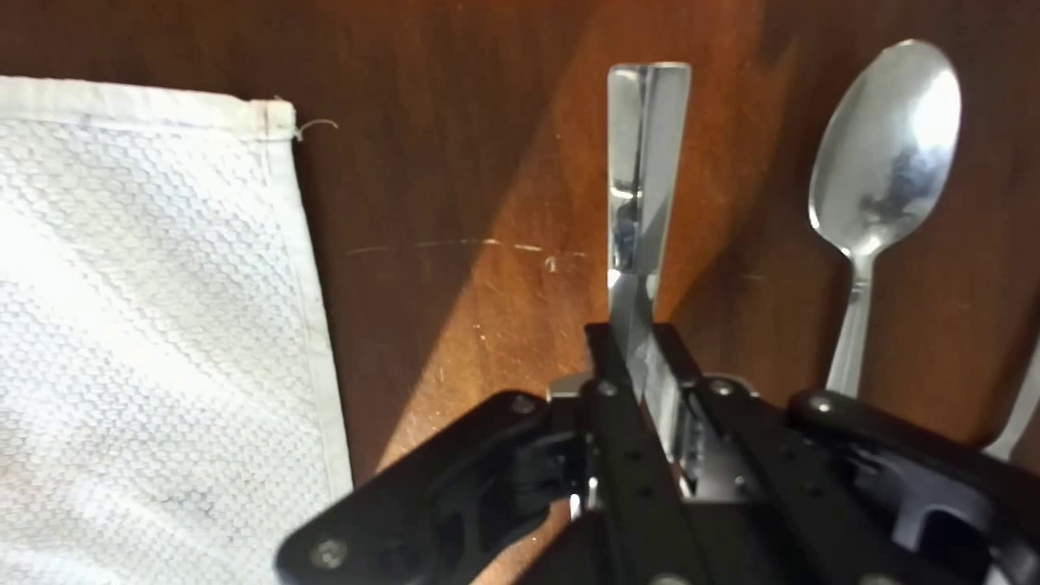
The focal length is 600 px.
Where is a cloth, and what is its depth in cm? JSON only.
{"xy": [162, 341], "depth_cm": 19.7}
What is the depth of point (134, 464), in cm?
21.5
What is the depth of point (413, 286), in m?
0.189
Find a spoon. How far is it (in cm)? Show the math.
Position in the image: (889, 155)
Opposite edges: (809, 187), (915, 230)
Apparent span = sqrt((915 - 809)**2 + (230 - 187)**2) = 114 px
Physical span ~ 3.0 cm
Depth = focal length * physical span / apparent span = 600 * 3.0 / 114 = 15.8 cm
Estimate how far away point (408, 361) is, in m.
0.198
